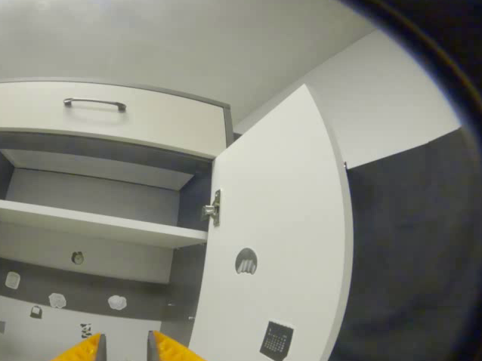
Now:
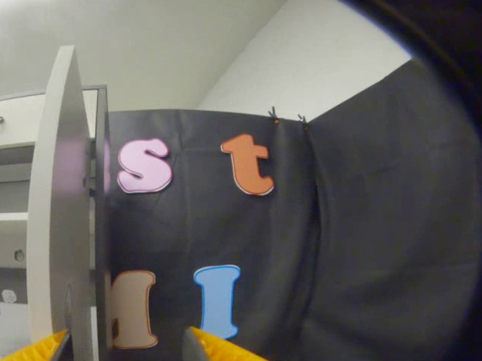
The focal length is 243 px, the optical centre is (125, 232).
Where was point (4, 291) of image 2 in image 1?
[52, 294]
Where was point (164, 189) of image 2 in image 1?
hidden
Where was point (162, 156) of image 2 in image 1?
hidden
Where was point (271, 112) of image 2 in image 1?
hidden
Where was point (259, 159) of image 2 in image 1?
hidden
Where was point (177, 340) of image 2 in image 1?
hidden
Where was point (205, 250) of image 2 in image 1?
hidden
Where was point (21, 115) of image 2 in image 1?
[145, 111]
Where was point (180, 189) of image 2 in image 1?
hidden
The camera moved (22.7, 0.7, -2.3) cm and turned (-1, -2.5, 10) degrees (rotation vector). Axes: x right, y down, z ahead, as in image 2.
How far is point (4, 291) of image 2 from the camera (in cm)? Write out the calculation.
Same point in image 1: (52, 294)
Lens distortion: too large to triangulate
Estimated depth ~ 64.7 cm
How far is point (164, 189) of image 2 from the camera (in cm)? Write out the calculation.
Same point in image 1: hidden, so can't triangulate
Estimated depth ~ 77.6 cm
